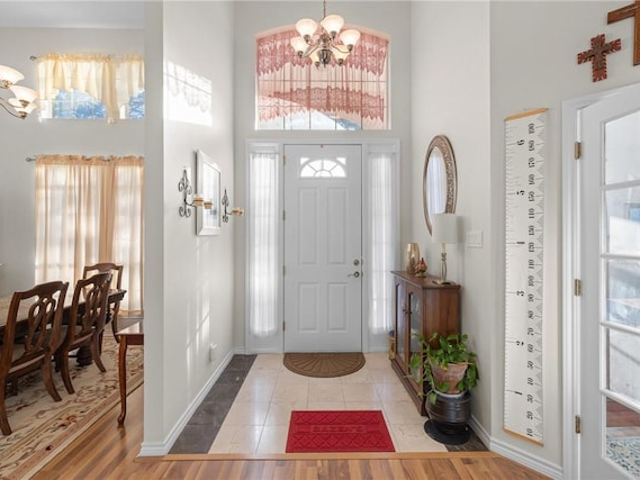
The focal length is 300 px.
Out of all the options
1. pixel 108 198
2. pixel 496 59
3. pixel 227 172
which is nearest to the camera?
pixel 496 59

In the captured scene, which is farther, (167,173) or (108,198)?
(108,198)

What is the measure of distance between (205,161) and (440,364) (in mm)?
2392

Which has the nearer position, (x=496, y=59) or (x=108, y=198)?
(x=496, y=59)

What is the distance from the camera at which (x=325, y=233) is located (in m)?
3.62

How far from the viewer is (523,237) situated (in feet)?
6.08

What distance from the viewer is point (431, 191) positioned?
9.82 feet

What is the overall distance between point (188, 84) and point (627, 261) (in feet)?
9.64

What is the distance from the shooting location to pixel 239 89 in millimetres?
3606

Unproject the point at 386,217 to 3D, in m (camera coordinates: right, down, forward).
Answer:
(0.81, -0.28, 3.65)

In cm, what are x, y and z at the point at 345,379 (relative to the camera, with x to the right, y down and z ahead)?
(25, 137, 294)

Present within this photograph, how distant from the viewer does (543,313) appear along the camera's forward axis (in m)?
1.80

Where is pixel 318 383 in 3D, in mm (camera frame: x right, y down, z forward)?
(-13, 1370, 2846)

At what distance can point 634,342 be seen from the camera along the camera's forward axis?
1.46 meters

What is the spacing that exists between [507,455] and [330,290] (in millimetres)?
2178

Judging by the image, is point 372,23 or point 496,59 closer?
point 496,59

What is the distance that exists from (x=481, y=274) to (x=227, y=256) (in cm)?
248

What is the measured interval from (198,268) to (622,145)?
9.22ft

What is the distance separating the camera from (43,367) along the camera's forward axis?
249 cm

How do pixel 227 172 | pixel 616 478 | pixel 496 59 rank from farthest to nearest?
1. pixel 227 172
2. pixel 496 59
3. pixel 616 478

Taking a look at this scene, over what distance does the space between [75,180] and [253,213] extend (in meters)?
3.13

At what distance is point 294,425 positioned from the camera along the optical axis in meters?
2.22

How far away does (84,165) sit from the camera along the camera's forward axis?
457 centimetres
